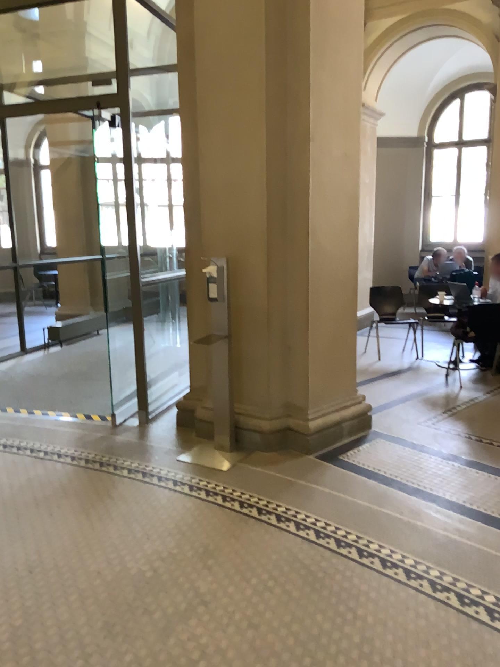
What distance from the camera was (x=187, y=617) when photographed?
2.21 metres

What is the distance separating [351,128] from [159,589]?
3032 mm

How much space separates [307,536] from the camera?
2764mm

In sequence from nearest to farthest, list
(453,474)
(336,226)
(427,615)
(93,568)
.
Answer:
(427,615)
(93,568)
(453,474)
(336,226)

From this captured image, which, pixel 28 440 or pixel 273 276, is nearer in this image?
pixel 273 276

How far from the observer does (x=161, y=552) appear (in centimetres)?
266

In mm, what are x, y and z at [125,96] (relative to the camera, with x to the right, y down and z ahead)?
(-904, -1686, 3975)

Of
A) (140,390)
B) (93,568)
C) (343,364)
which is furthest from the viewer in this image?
(140,390)

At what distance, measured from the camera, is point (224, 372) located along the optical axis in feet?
12.2

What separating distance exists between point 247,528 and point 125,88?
3103 millimetres

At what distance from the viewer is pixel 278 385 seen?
153 inches

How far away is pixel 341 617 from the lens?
86.3 inches

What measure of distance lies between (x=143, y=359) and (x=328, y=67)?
8.13 feet

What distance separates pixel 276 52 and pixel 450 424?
2938 millimetres

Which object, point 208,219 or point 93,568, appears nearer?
point 93,568

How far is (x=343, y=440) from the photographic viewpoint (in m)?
3.99

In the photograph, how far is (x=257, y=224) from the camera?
144 inches

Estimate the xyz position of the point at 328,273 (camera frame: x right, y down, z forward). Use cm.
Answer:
(53, -40, 382)

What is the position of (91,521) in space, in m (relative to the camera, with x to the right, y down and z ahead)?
(-0.86, 1.01, 2.97)

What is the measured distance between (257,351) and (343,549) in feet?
5.06

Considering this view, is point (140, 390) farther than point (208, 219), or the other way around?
point (140, 390)

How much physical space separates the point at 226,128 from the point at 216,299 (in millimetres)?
1144

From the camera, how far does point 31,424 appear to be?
430 centimetres
